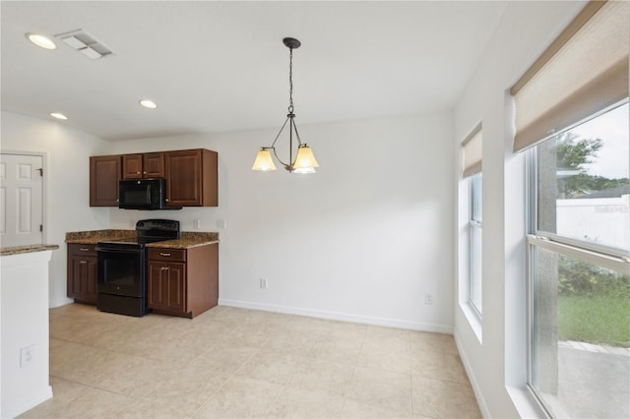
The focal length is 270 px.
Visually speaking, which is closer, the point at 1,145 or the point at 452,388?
the point at 452,388

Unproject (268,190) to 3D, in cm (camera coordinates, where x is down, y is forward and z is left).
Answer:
(-27, 373, 65)

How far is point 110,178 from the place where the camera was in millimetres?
4164

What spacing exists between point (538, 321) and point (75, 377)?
11.1ft

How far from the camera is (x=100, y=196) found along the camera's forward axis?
4.23 metres

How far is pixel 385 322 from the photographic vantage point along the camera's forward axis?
3.25 meters

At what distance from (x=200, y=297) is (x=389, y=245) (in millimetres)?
2549

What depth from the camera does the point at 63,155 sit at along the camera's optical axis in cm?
401

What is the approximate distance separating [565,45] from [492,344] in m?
1.62

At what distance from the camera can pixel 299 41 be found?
1938 mm

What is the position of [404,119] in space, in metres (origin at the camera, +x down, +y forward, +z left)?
(-1.06, 3.18, -1.05)

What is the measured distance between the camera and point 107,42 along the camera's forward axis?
6.89 ft

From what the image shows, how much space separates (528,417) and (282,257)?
9.22ft

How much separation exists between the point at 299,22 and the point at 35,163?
4388 millimetres

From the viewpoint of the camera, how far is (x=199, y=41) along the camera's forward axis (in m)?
2.01

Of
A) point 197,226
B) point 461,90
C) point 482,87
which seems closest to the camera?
point 482,87

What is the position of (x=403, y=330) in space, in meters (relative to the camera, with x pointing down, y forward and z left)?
(1.41, 3.13, -1.02)

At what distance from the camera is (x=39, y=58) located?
238cm

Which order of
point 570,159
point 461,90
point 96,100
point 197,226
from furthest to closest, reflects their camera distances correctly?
point 197,226
point 96,100
point 461,90
point 570,159

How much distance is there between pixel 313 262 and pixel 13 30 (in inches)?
133

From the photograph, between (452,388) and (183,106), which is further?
(183,106)

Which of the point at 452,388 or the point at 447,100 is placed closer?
the point at 452,388

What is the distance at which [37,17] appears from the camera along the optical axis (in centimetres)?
187
